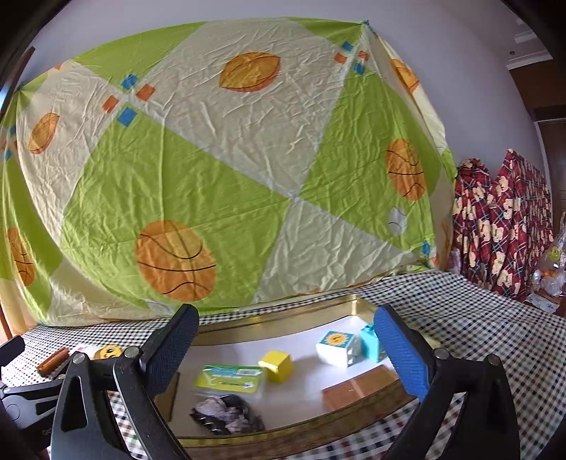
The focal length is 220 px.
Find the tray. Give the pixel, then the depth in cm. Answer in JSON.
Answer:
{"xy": [283, 320], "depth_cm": 31.6}

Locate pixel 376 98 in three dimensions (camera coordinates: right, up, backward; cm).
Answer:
(23.6, 37.3, -43.4)

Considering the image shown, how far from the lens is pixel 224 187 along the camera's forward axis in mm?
372

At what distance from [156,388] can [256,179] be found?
0.370 metres

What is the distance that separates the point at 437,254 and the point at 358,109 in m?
0.432

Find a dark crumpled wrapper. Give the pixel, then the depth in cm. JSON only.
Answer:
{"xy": [226, 414], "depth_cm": 13.9}

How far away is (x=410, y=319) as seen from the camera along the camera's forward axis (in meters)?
0.300

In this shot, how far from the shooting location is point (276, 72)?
0.371 meters

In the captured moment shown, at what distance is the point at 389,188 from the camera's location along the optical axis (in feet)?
1.511

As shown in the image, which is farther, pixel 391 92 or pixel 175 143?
pixel 391 92

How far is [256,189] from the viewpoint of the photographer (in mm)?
388

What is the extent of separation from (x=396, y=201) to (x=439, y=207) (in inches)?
8.93

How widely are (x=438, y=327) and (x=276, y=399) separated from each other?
25.8 centimetres

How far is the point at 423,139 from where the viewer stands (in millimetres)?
496

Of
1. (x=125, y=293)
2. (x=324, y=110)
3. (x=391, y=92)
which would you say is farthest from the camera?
(x=391, y=92)

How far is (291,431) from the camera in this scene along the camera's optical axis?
113mm

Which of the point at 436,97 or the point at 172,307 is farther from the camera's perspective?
the point at 436,97

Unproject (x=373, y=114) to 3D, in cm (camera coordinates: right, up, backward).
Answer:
(21.6, 31.7, -43.4)

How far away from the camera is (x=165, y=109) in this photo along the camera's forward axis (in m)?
0.322
